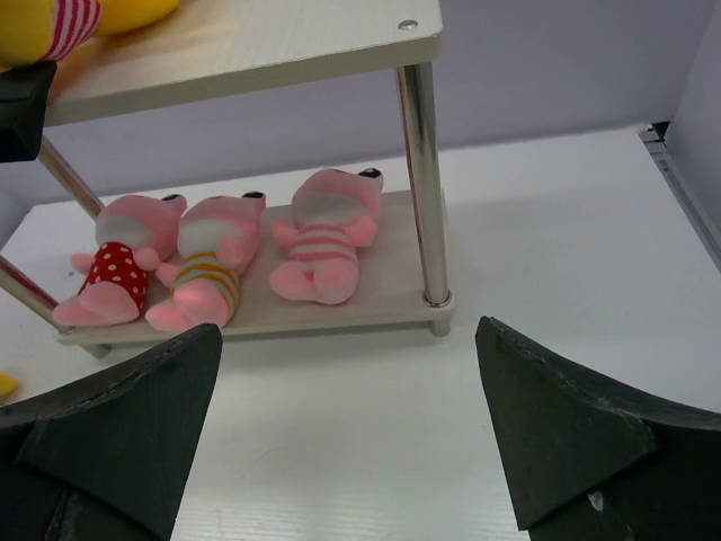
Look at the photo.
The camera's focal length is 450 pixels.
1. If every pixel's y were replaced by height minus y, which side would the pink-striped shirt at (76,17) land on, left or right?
left
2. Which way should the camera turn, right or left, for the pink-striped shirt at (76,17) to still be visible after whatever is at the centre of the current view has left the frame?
left
